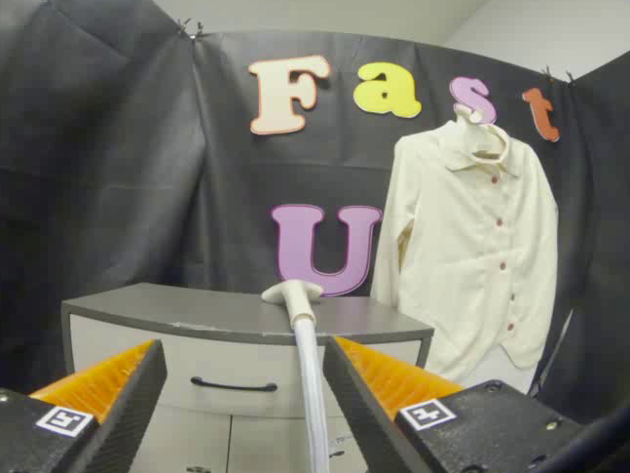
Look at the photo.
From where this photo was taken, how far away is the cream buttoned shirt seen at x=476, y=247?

About 570 mm.

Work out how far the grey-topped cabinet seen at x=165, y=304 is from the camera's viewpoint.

About 456 mm.

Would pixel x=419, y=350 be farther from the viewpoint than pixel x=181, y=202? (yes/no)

No.

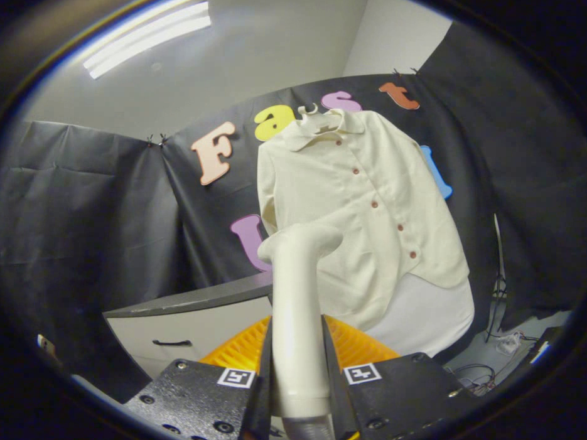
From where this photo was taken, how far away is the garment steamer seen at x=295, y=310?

About 115 mm.

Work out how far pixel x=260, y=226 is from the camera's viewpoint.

About 849 mm.

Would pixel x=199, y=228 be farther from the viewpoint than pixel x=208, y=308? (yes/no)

Yes.

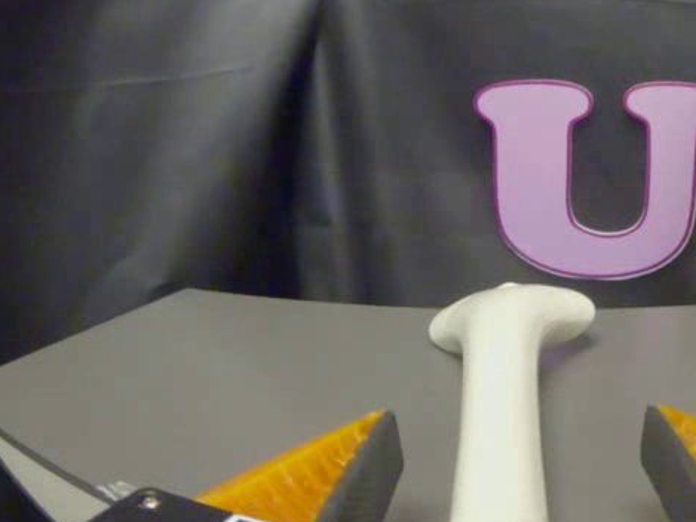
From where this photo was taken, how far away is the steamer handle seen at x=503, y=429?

About 160 mm.

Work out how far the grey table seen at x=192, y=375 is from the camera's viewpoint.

About 298 mm.

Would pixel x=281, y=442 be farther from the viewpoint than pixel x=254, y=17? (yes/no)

No.

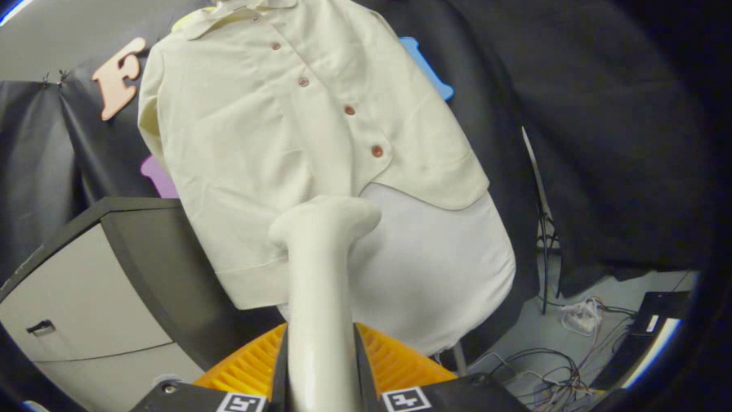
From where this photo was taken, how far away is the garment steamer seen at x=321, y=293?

About 129 mm.

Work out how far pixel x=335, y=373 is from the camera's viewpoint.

About 90 mm.

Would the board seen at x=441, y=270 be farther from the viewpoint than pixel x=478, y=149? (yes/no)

No.

